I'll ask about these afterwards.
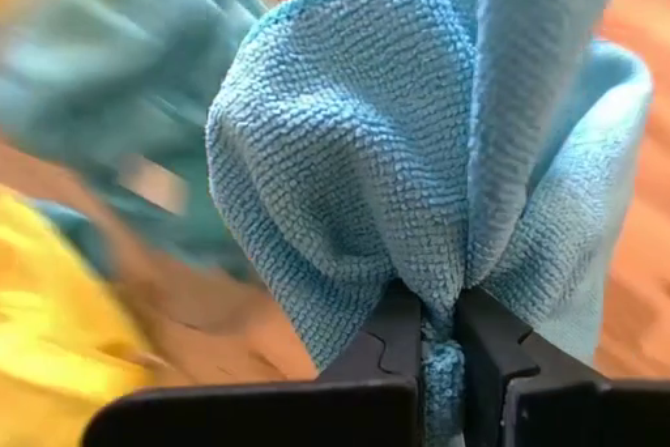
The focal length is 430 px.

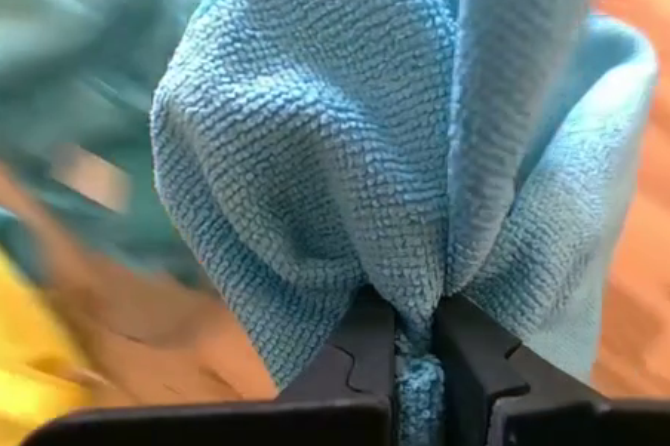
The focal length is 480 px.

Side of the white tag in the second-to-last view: left.
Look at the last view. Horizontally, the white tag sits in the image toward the left.
